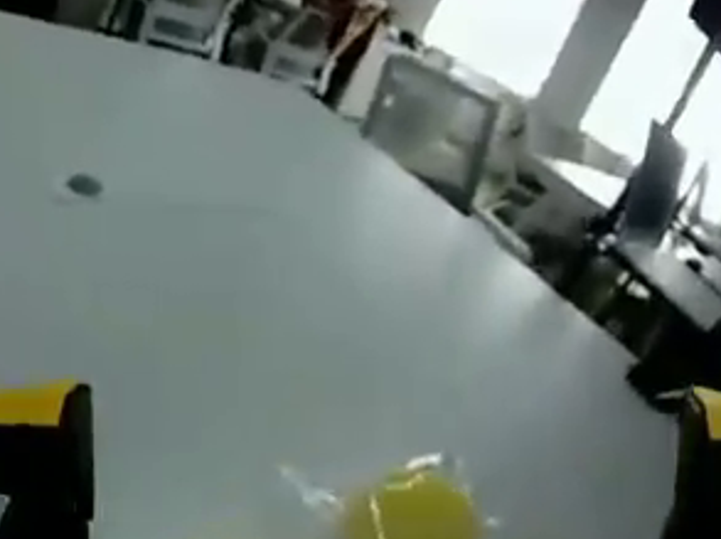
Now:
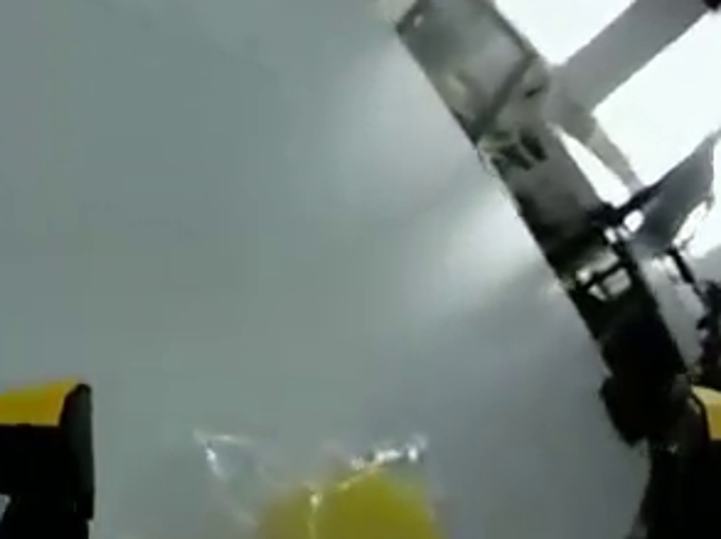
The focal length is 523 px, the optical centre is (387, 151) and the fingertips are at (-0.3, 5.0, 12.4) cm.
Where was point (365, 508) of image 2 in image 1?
[412, 499]
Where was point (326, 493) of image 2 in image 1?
[380, 493]
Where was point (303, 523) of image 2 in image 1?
[369, 515]
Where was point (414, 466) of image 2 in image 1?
[441, 468]
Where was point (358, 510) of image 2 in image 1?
[407, 502]
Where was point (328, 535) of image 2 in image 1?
[388, 521]
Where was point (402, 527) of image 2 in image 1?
[443, 509]
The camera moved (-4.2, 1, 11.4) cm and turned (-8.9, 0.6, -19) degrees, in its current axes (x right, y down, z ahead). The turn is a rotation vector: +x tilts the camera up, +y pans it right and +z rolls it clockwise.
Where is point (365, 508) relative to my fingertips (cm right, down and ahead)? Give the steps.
Same point in image 1: (412, 499)
Lens distortion: too large to triangulate
Estimated depth ≈ 18.3 cm
Right of the camera ≈ -0.9 cm
Down from the camera ≈ 15.1 cm
From the fingertips = (right, down, depth) - fingertips = (-0.9, 15.1, 18.3) - (-0.3, 5.0, 12.4) = (-0.6, 10.1, 5.9) cm
Between the fingers? no
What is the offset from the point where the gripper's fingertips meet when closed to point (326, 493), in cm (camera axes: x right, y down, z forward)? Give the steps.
Same point in image 1: (380, 493)
Lens distortion: too large to triangulate
Estimated depth ≈ 18.2 cm
Right of the camera ≈ -2.5 cm
Down from the camera ≈ 14.2 cm
From the fingertips = (right, down, depth) - fingertips = (-2.5, 14.2, 18.2) - (-0.3, 5.0, 12.4) = (-2.2, 9.2, 5.8) cm
Between the fingers? no
